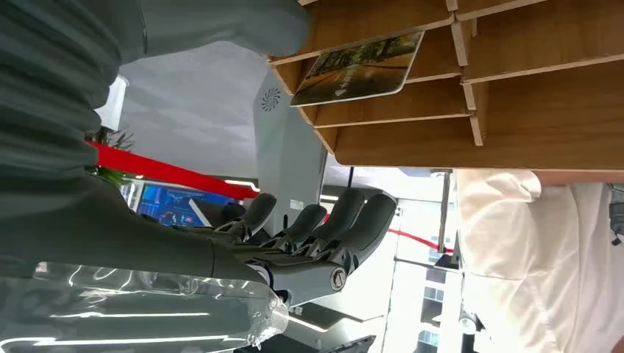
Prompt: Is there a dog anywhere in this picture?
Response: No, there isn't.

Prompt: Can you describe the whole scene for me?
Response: The view looks tilted or upside down, with wooden compartments at the top holding a flat item printed with a picture of trees. Dark robotic parts, some wrapped in clear plastic, fill the left and middle. Behind them are a bright room with a blue screen and red strips, and someone in pale clothing on the right.

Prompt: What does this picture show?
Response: It shows dark robotic parts close to a wooden shelf unit in a bright room, with a person in light clothing nearby.

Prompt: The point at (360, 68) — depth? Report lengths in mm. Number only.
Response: 148

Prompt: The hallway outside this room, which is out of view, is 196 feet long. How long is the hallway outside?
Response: 196 feet.

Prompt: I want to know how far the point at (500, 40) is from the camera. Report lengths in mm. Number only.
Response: 145

